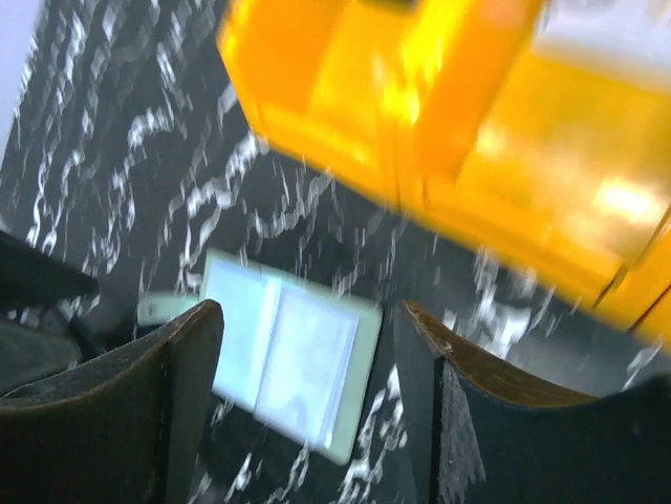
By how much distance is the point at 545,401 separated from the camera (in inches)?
2.52

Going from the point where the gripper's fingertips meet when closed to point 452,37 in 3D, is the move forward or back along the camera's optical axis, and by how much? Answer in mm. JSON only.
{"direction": "forward", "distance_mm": 37}

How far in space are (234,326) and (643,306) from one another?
0.259m

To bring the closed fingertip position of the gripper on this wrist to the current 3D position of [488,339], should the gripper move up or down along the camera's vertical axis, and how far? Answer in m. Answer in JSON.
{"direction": "down", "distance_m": 0.030}

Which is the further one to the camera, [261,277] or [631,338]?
[261,277]

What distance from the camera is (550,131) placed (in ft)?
0.768

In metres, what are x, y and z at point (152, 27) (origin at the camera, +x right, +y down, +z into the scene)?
(-0.168, -0.205, 0.413)

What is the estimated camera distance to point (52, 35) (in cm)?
50.8

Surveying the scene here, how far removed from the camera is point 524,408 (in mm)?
52

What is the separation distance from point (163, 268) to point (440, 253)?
25.3cm

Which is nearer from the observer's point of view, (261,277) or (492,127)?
(492,127)

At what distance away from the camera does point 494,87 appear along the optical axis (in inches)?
9.29

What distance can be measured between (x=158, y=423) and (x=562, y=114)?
0.231 metres

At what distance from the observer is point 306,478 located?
316 mm

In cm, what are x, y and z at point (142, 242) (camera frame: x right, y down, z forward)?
(-17.9, -0.9, 41.7)

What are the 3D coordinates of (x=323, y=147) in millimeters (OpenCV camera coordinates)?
(-7, -60, 262)

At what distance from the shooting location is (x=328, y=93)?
0.307m

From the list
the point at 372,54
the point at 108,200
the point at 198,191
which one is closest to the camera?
the point at 372,54

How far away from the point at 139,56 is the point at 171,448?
0.423m

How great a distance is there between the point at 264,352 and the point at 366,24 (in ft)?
0.758

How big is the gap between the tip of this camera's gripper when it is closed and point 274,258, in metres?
0.189

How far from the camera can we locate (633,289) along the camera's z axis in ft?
0.573

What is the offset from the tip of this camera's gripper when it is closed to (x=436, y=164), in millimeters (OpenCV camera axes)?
(60, -63, 78)

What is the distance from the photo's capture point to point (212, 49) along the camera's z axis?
1.220 feet

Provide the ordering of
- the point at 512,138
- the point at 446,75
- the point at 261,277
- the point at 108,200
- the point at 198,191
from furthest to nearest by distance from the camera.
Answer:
the point at 108,200 > the point at 198,191 > the point at 261,277 > the point at 512,138 > the point at 446,75

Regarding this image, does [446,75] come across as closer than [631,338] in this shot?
Yes

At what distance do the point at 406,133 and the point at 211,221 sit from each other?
8.53 inches
